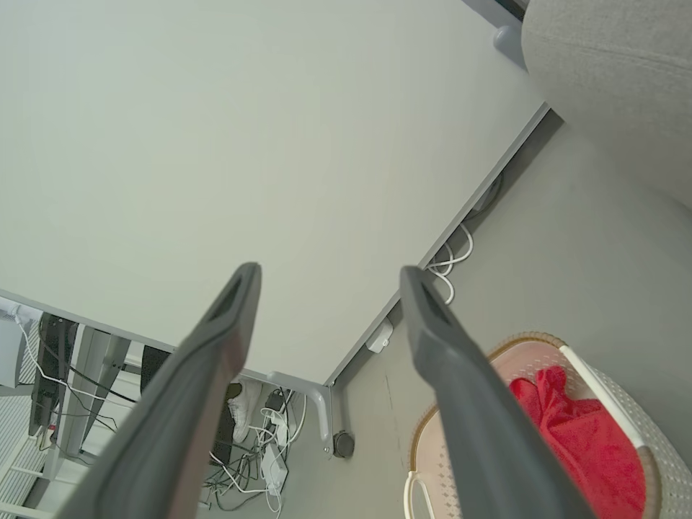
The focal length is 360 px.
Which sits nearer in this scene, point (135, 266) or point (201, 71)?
point (201, 71)

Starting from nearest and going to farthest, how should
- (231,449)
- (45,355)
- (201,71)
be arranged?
(201,71), (45,355), (231,449)

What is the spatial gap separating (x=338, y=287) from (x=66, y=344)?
0.832 m

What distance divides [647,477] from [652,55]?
12.62 inches

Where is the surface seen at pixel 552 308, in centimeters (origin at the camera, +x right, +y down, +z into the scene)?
(34.6, 8.2, 59.8)

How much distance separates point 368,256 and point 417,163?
0.236m

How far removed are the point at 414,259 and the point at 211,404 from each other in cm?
79.4

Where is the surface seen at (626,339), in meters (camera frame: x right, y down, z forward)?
(0.381, 0.109, 0.481)

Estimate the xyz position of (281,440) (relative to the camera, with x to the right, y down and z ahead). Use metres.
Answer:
(-0.250, 0.695, 1.333)

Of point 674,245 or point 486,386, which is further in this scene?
point 674,245

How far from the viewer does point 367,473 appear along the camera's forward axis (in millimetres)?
845

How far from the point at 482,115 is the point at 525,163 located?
0.582 feet

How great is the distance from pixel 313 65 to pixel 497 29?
0.328 metres

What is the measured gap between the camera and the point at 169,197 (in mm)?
697

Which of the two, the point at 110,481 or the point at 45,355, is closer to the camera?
the point at 110,481

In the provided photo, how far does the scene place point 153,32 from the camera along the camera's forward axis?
1.796 ft

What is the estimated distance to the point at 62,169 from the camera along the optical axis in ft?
2.108

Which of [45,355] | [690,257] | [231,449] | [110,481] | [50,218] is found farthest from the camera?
[231,449]

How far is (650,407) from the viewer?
42.6 cm

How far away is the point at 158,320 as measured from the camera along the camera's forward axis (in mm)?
860

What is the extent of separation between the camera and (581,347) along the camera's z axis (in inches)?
20.87

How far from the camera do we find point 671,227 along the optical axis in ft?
1.584

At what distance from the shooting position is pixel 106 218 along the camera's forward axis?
2.311 feet
